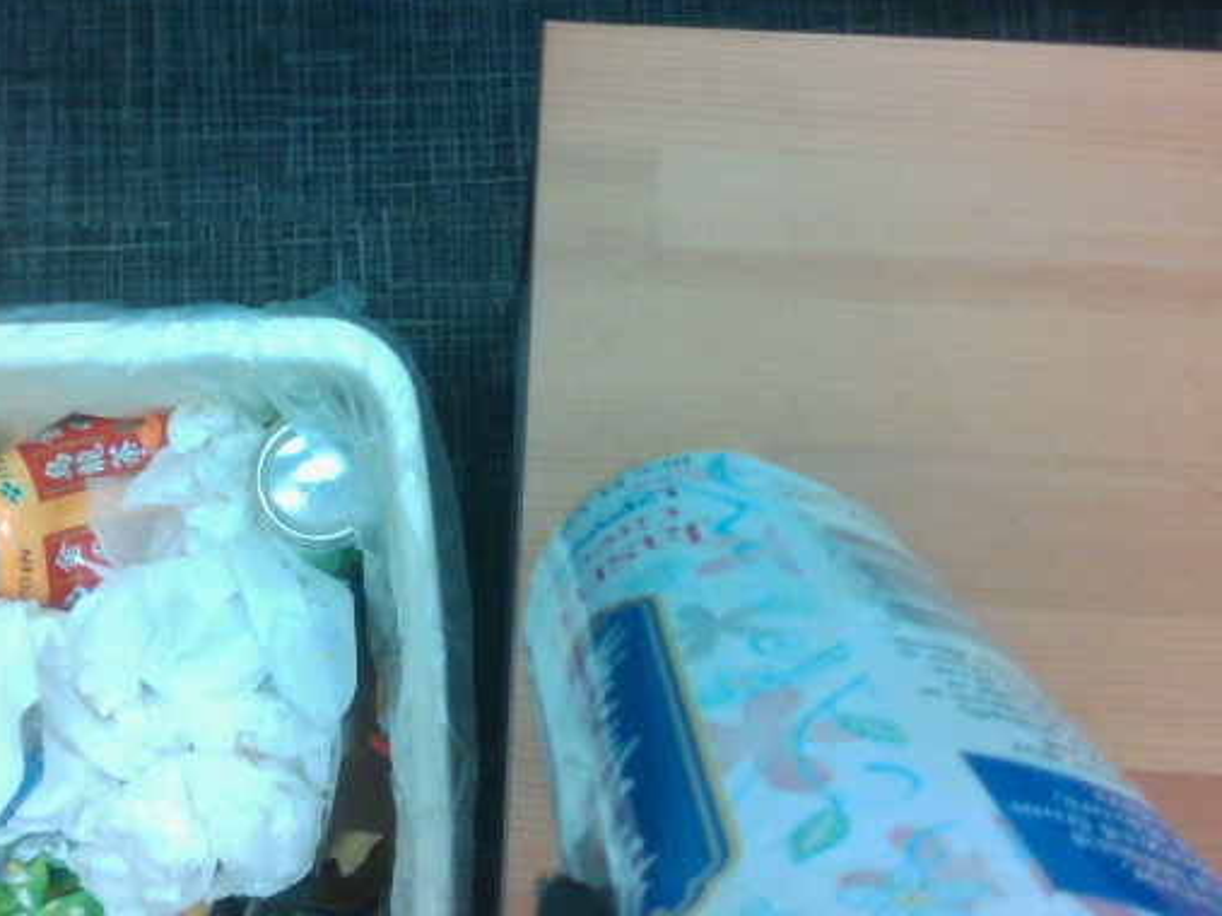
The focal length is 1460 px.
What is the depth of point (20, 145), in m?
0.91
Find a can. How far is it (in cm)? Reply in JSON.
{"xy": [42, 553], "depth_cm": 70.3}
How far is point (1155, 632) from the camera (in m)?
0.42
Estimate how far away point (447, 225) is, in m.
0.90
